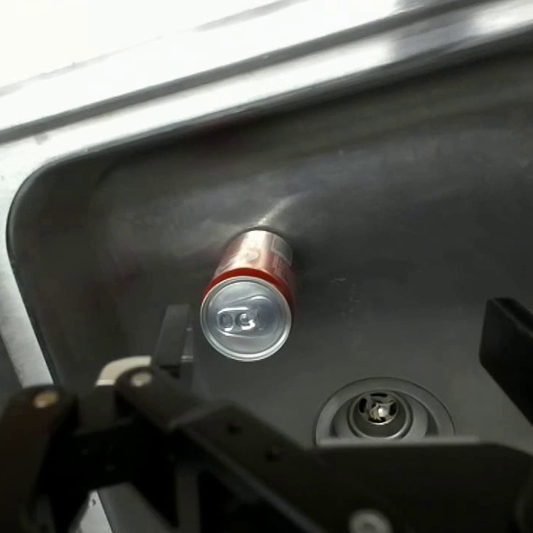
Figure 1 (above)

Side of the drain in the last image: right.
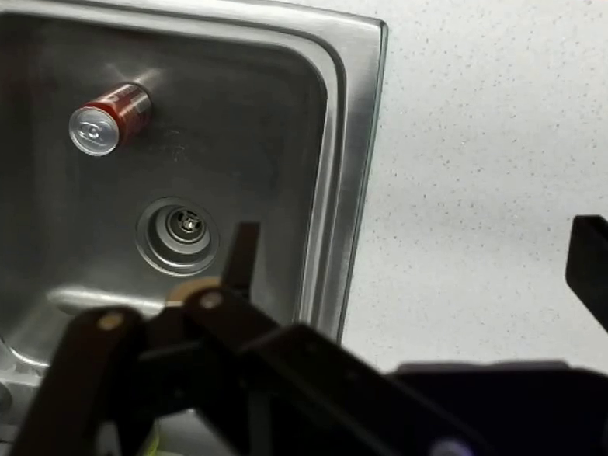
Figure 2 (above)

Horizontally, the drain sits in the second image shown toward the left.
